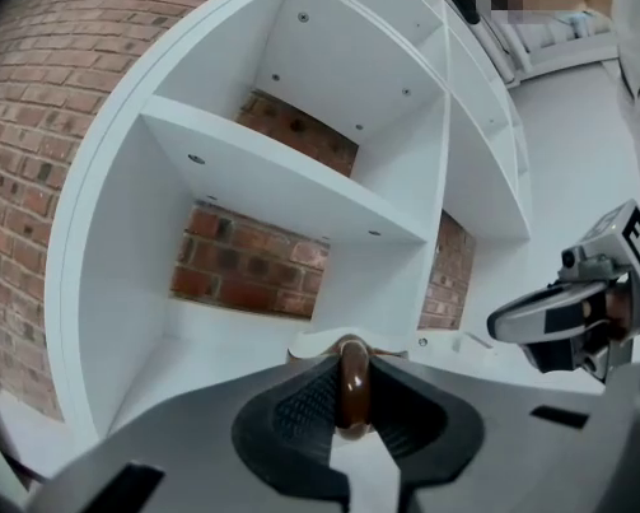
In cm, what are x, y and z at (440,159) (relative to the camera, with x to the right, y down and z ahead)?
(14.2, -12.0, 18.9)

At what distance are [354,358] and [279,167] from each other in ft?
0.412

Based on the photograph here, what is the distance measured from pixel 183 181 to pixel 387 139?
327mm

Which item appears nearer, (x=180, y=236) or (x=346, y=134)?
(x=180, y=236)

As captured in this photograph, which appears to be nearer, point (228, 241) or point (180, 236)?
point (180, 236)

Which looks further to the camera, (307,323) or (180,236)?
(307,323)

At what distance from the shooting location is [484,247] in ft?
2.168

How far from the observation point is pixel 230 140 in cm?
10.5

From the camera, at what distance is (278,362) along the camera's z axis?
13.60 inches

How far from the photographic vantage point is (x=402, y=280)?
0.648 feet

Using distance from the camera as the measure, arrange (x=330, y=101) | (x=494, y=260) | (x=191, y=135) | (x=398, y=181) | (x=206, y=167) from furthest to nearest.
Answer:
(x=494, y=260)
(x=330, y=101)
(x=398, y=181)
(x=206, y=167)
(x=191, y=135)

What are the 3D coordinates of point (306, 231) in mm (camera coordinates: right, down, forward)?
(-23, -41, 313)

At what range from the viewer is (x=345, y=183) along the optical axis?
0.449ft

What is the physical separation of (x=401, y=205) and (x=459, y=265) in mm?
769

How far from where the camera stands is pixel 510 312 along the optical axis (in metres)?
0.105

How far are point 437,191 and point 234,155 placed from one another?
200 millimetres

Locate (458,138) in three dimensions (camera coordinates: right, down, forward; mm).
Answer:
(263, -239, 283)

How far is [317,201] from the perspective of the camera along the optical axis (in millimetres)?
166

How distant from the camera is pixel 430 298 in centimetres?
66.9

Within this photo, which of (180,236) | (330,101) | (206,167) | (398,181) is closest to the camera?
(206,167)

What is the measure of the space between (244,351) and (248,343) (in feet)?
0.058

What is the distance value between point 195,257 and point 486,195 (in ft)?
2.414

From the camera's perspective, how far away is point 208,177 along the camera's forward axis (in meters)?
0.176
